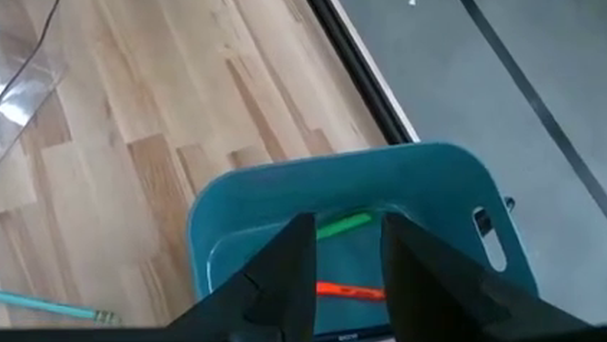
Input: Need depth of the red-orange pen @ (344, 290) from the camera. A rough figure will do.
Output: ~470 mm
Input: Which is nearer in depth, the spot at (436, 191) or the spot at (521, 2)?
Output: the spot at (436, 191)
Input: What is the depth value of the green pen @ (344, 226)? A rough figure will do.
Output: ~491 mm
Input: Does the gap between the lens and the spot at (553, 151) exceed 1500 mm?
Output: yes
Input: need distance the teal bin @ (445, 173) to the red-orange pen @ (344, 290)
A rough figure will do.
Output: ~153 mm
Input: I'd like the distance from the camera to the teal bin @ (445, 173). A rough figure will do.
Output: ~454 mm
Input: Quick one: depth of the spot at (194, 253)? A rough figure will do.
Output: ~347 mm
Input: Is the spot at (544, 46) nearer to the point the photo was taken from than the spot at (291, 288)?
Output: no
